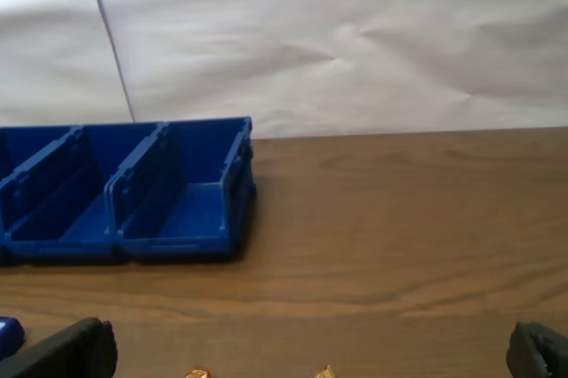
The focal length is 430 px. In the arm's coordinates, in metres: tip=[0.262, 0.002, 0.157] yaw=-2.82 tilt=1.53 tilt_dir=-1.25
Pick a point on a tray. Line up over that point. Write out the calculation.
Tray: pixel (85, 195)
Going straight down, the gripper lands: below the image
Gap right in the image ≈ -0.265 m
Gap up in the image ≈ 0.317 m
Image right, in the arm's axes = (cos(yaw), sin(yaw)) = (cos(-2.82), sin(-2.82)) = (-0.949, -0.316)
Image up, in the arm's axes = (-sin(yaw), cos(yaw)) = (0.316, -0.949)
Move = gap right · image right + gap up · image up = -0.265 · (-0.949, -0.316) + 0.317 · (0.316, -0.949) = (0.352, -0.217) m
Target = tip + move = (0.262, 0.002) + (0.352, -0.217) = (0.614, -0.215) m
Length of the move = √(0.352² + (-0.217)²) = 0.414 m
Lined up to begin with (within 0.02 m)? 0.414 ≥ 0.02, so no
